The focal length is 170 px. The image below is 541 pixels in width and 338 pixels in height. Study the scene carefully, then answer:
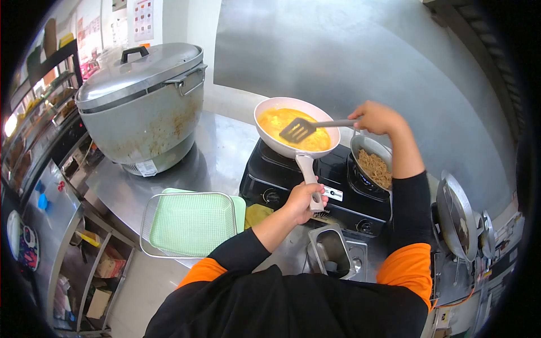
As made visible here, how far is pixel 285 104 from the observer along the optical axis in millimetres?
660

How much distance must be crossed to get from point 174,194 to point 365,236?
2.382ft

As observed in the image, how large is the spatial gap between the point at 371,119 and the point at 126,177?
873 millimetres

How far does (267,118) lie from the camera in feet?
2.07

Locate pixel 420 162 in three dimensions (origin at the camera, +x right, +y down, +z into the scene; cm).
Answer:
(26.3, -1.6, 20.4)

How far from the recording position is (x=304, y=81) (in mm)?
866

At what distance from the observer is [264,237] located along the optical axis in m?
0.32

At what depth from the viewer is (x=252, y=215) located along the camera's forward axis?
0.56 metres

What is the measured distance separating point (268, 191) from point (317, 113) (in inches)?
14.88

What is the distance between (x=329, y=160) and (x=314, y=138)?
0.14 metres

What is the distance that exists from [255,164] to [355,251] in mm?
494

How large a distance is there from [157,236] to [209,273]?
304mm

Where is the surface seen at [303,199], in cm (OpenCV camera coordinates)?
(7.8, 5.6, 34.2)

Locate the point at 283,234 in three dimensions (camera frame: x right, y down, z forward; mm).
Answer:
(38, 126, 336)

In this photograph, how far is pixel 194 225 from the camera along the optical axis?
503 millimetres

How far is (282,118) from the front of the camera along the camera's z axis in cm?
63.7

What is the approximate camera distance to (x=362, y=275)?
1.565 feet

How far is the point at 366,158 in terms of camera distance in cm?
62.7
